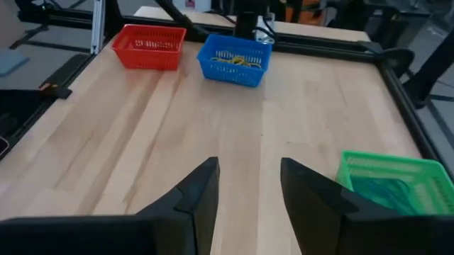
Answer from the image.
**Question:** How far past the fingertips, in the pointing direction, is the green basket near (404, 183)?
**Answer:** Ignoring sideways offset, the green basket near (404, 183) is ahead of the fingertips along the gripper's axis by 22.4 centimetres.

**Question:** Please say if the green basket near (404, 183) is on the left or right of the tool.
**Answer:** The lateral correction needed for the green basket near (404, 183) is to the right.

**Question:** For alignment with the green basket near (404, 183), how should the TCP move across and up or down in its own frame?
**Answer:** To center the green basket near (404, 183) on the tool axis, the gripper moves 27.7 centimetres right and 15.9 centimetres down.

